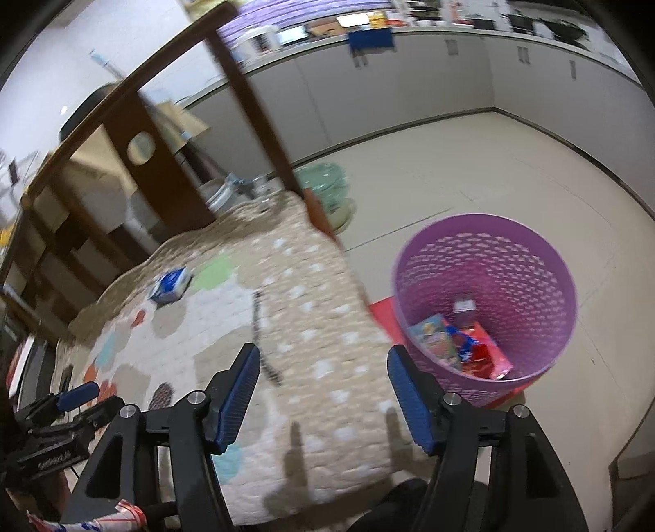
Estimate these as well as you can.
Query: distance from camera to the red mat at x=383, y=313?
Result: 20.3 inches
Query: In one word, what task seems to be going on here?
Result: Tidying
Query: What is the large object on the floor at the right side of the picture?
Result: It is a round purple plastic basket with holes in its sides.
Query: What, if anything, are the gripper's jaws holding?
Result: The gripper's jaws are open and not holding anything.
